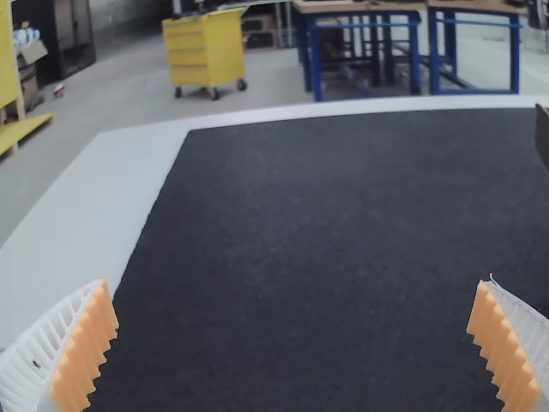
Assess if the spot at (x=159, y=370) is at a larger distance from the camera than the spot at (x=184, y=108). no
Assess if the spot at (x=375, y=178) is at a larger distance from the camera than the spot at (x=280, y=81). no
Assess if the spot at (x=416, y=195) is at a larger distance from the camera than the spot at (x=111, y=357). yes
